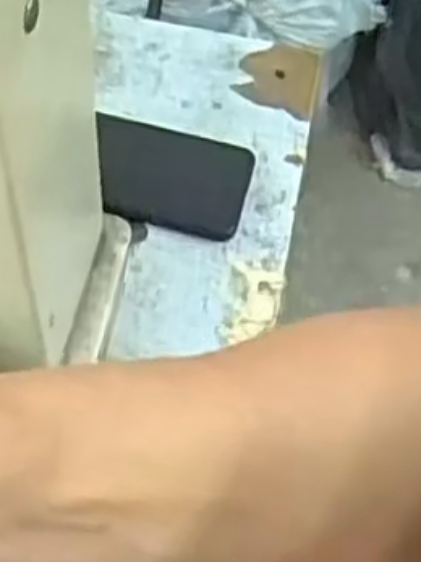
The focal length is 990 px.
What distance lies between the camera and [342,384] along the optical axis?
0.338m

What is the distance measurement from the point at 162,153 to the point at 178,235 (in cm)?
7.8

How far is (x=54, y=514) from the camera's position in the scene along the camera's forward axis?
276 mm

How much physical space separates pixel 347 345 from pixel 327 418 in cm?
3.4

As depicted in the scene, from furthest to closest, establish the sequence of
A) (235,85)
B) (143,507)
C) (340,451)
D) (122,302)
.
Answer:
(235,85)
(122,302)
(340,451)
(143,507)

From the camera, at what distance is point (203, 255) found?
2.489ft

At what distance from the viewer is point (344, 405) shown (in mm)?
334

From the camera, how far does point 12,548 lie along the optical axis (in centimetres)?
27.5

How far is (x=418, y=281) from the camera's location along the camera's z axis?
155.5cm

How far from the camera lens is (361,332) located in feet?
1.193

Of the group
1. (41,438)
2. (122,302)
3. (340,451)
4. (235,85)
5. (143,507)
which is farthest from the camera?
(235,85)

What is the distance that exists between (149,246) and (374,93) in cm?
95.2

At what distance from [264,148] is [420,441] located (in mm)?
487

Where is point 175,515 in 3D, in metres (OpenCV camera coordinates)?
(-0.011, 0.068, 0.301)

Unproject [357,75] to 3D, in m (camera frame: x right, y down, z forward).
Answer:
(0.234, -0.328, 1.583)

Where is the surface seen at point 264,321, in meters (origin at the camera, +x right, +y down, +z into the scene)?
(0.039, 0.029, 0.741)

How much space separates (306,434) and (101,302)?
43.5 cm

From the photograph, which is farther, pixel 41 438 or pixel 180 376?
pixel 180 376

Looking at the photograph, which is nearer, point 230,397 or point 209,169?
point 230,397

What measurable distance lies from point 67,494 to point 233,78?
610mm

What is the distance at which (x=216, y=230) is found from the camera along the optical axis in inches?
30.22

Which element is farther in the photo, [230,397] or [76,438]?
[230,397]

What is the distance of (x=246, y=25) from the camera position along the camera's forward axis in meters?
1.432
